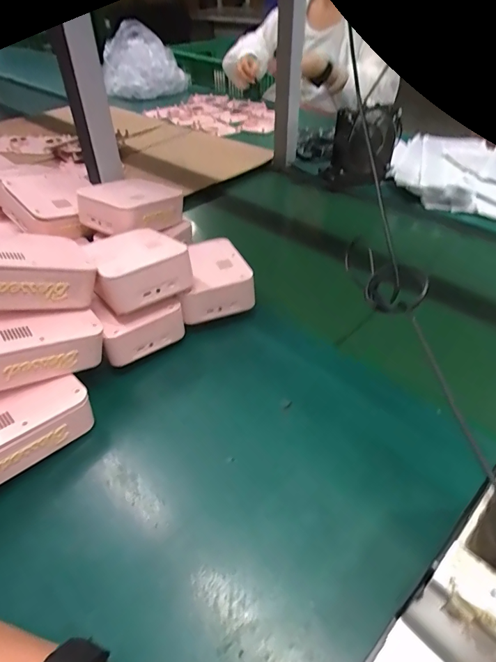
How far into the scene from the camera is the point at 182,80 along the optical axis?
4.719ft

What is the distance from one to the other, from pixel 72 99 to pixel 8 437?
1.444 feet

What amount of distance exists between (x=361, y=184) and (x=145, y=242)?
1.779 ft

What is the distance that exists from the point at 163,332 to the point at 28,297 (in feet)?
0.460

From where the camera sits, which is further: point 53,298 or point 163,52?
point 163,52

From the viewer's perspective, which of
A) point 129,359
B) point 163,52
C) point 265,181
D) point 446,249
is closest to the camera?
point 129,359

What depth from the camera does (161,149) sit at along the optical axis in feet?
3.180

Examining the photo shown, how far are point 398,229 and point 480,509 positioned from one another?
70.4 centimetres

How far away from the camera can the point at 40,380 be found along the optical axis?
0.396 m

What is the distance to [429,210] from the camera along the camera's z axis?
0.748 m

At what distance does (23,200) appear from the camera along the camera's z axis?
1.883 feet

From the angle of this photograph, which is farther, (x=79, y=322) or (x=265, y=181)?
(x=265, y=181)

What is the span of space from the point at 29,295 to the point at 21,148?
853 millimetres

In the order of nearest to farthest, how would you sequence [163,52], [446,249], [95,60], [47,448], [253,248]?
1. [47,448]
2. [95,60]
3. [446,249]
4. [253,248]
5. [163,52]

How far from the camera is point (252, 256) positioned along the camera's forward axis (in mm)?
1031

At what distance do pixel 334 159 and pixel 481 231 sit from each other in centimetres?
31.2

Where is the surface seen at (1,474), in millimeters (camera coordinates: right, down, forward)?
(-217, 126, 359)

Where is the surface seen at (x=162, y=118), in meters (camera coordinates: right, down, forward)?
(-0.246, -0.614, 1.179)

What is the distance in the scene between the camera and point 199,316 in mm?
496

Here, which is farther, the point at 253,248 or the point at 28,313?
the point at 253,248

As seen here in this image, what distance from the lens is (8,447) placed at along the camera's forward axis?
352 mm

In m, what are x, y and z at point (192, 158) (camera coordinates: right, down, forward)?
(-0.137, -0.425, 1.008)

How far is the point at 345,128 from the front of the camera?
0.788m
